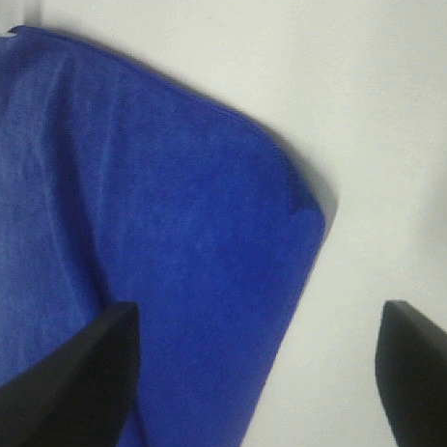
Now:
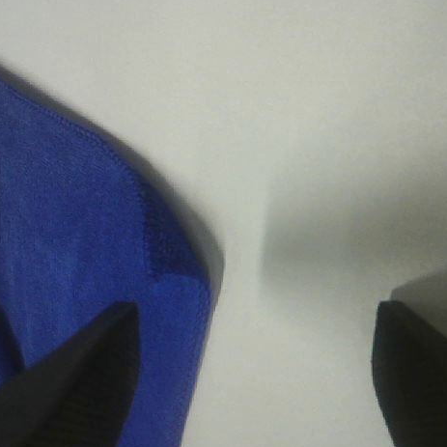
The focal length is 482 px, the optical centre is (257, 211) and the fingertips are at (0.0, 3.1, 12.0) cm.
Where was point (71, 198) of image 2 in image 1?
[203, 167]
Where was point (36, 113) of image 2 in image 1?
[183, 101]
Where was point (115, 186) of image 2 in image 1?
[251, 154]
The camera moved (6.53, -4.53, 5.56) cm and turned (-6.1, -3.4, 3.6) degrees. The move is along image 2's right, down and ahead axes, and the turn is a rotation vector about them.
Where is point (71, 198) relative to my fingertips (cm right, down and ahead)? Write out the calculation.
In image 1: (203, 167)
Lens distortion: small
Corrected for the turn = (203, 167) rotated by (6.1, 3.4, -3.6) degrees = (227, 118)
Parallax in x = 227 - 71 = 156 px
Pixels from centre = 227 - 257 = -30 px
Depth = (focal length · move right - pixels from centre · move ahead) / parallax = (482 · 6.53 - (-30) · 5.56) / 156 = (3147.46 - (-166.8)) / 156 = 3314.26 / 156 = 21.2 cm
Right of the camera = (x - centre x) · depth / focal length = (71 - 257) · 21.2 / 482 = -8.2 cm
Down from the camera = (y - centre y) · depth / focal length = (198 - 211) · 21.2 / 482 = -0.6 cm
From the fingertips = (right, down, depth) - fingertips = (-8.2, -0.6, 21.2) - (0.0, 3.1, 12.0) = (-8.2, -3.7, 9.2) cm
Is that point where the fingertips would close? no
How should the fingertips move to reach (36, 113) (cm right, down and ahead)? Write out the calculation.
In image 1: (183, 101)
Lens distortion: small
Corrected for the turn = (183, 101) rotated by (6.1, 3.4, -3.6) degrees = (202, 51)
Parallax in x = 202 - 36 = 166 px
Pixels from centre = 202 - 257 = -55 px
Depth = (focal length · move right - pixels from centre · move ahead) / parallax = (482 · 6.53 - (-55) · 5.56) / 166 = (3147.46 - (-305.8)) / 166 = 3453.26 / 166 = 20.8 cm
Right of the camera = (x - centre x) · depth / focal length = (36 - 257) · 20.8 / 482 = -9.5 cm
Down from the camera = (y - centre y) · depth / focal length = (113 - 211) · 20.8 / 482 = -4.2 cm
From the fingertips = (right, down, depth) - fingertips = (-9.5, -4.2, 20.8) - (0.0, 3.1, 12.0) = (-9.5, -7.3, 8.8) cm
Is that point where the fingertips would close? no
